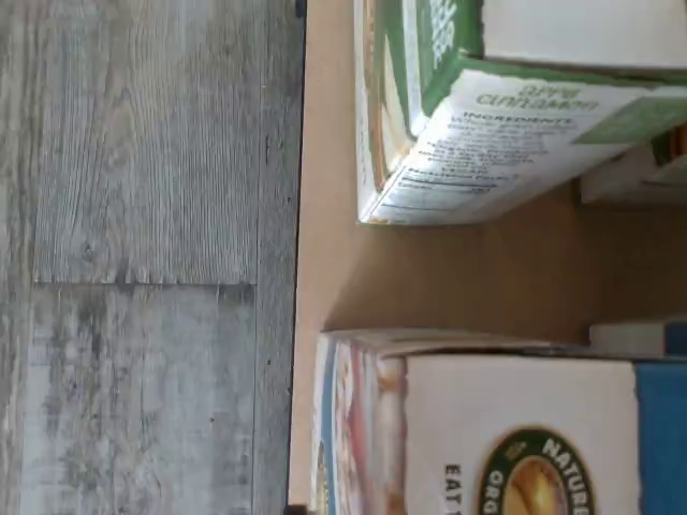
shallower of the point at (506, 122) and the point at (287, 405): the point at (506, 122)
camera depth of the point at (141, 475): 15.0 inches
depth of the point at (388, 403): 4.6 inches
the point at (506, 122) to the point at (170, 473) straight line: 12.3 inches
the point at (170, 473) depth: 15.0 inches
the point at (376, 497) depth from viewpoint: 5.0 inches
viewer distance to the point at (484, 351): 4.9 inches
